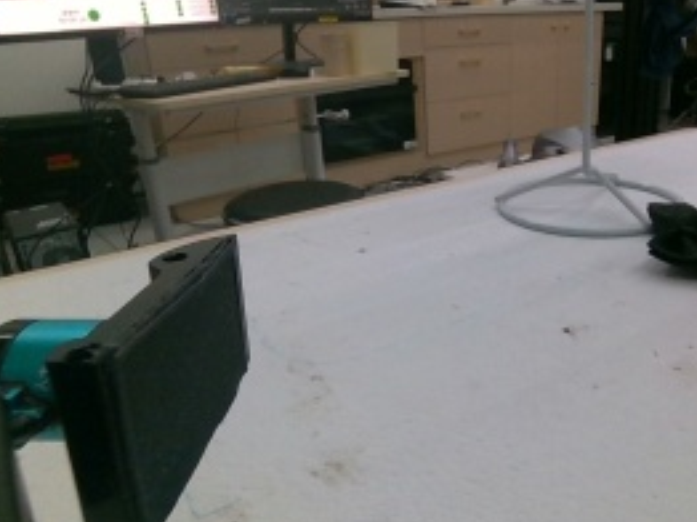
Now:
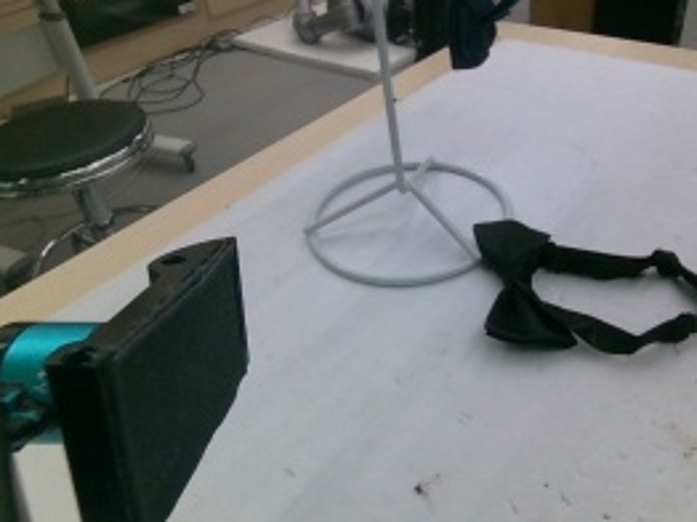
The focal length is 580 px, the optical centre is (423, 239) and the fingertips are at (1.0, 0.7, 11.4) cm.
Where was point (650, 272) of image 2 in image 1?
out of view
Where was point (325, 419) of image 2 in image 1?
[492, 288]
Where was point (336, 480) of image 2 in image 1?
[494, 316]
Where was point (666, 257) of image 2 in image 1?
out of view
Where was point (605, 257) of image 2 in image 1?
out of view
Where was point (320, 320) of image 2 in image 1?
[498, 244]
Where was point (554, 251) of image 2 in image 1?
out of view
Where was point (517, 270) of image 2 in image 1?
[685, 223]
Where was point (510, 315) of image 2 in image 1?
[673, 243]
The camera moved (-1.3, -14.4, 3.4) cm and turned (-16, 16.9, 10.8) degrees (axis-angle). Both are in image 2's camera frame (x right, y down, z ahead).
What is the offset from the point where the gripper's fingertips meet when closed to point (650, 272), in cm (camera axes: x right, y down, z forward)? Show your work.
Match in image 1: out of view, so can't triangulate
Estimated depth ≈ 33.5 cm
Right of the camera = (x − centre x) × depth / focal length = (650 − 423) × 33.5 / 580 = 13.1 cm
Down from the camera = (y − centre y) × depth / focal length = (272 − 239) × 33.5 / 580 = 1.9 cm
Offset = (right, down, depth) − fingertips = (13.1, 1.9, 33.5) − (1.0, 0.7, 11.4) = (12.1, 1.2, 22.1) cm
If I closed now, would that point be between the fingertips? no
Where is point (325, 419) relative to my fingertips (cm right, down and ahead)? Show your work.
Match in image 1: (492, 288)
Lens distortion: small
With the camera's turn undone = (492, 288) rotated by (16, -16.9, -10.8) degrees = (312, 126)
Parallax in y = 126 − 419 = -293 px
Pixels from centre = 126 − 239 = -113 px
Depth = (focal length × move down − pixels from centre × move ahead) / parallax = (580 × (-14.4) − (-113) × 3.4) / (-293) = (-8352 − (-384.2)) / (-293) = -7967.8 / (-293) = 27.2 cm
Right of the camera = (x − centre x) × depth / focal length = (325 − 423) × 27.2 / 580 = -4.6 cm
Down from the camera = (y − centre y) × depth / focal length = (419 − 239) × 27.2 / 580 = 8.4 cm
Offset = (right, down, depth) − fingertips = (-4.6, 8.4, 27.2) − (1.0, 0.7, 11.4) = (-5.6, 7.7, 15.8) cm
If I closed now, would that point be between the fingertips? no
